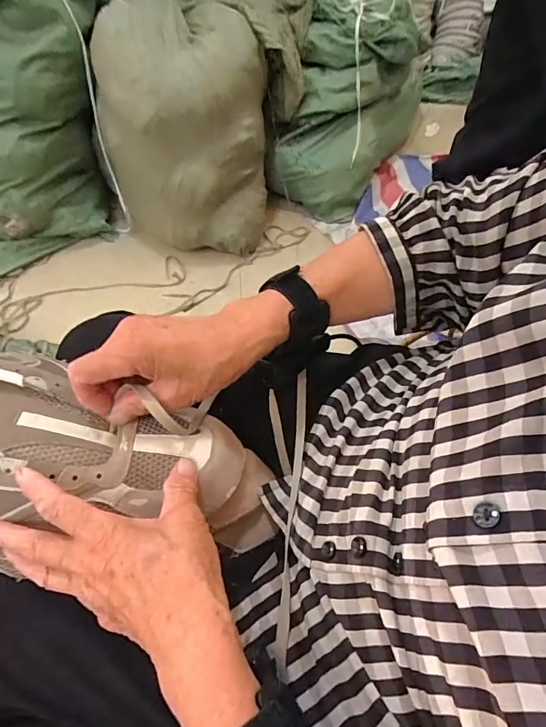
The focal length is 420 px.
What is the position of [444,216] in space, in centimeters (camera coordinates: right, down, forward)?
(13.1, -10.9, 31.7)

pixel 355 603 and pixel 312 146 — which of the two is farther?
pixel 312 146

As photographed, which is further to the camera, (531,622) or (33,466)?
(33,466)

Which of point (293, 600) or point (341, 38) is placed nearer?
point (293, 600)

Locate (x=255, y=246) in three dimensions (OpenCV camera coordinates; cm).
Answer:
(-3.9, -30.2, 116.1)

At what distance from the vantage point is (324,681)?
239 mm

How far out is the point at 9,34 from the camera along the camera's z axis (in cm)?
102.0

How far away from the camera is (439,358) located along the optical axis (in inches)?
13.28

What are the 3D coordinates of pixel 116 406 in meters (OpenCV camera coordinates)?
(-0.113, 0.034, 0.316)

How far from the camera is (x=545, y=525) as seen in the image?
0.161 m

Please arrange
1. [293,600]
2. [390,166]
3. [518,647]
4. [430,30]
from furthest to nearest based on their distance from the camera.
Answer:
[430,30] → [390,166] → [293,600] → [518,647]

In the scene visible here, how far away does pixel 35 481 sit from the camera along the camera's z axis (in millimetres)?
268

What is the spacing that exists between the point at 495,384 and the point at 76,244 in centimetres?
134.2

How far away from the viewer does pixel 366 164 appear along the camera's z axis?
3.810 feet

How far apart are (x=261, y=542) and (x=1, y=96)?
1173mm

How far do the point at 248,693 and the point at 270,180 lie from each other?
1.179 metres

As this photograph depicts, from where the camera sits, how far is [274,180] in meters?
1.178

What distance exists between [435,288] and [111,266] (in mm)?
1067

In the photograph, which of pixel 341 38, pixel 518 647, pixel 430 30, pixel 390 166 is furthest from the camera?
pixel 430 30

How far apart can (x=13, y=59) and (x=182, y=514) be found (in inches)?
45.75

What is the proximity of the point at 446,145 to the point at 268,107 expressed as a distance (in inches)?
25.38

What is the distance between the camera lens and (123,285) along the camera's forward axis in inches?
46.38

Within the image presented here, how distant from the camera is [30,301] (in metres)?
1.177
